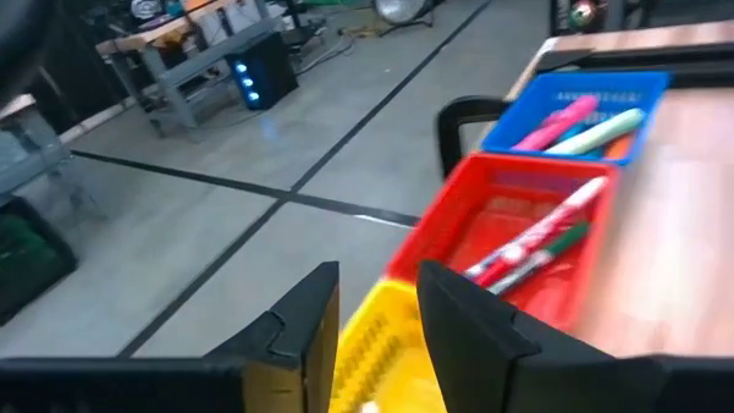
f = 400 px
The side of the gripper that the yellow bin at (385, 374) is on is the right.
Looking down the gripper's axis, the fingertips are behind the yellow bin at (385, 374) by eleven centimetres.
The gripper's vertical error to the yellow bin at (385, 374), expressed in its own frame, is thirteen centimetres down.
